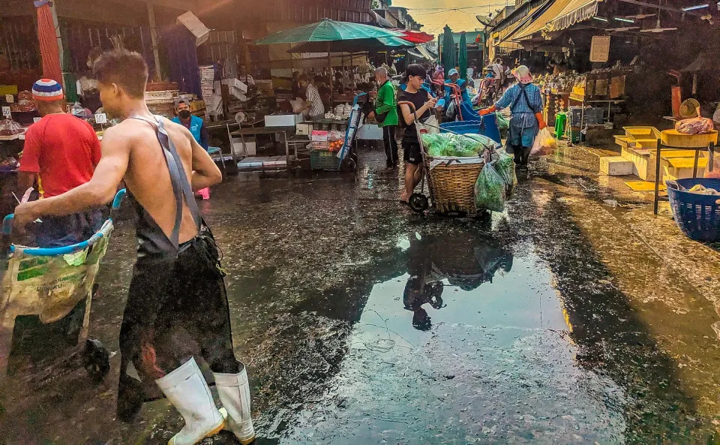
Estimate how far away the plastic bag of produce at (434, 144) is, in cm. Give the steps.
Edge pixels: (421, 141), (448, 141)
Real span ≈ 33.0 cm
Span in pixels = 448 - 421 = 27 px
Focal length ≈ 540 px
Depth = focal length * real span / span in pixels = 540 * 33.0 / 27 = 660.0 cm
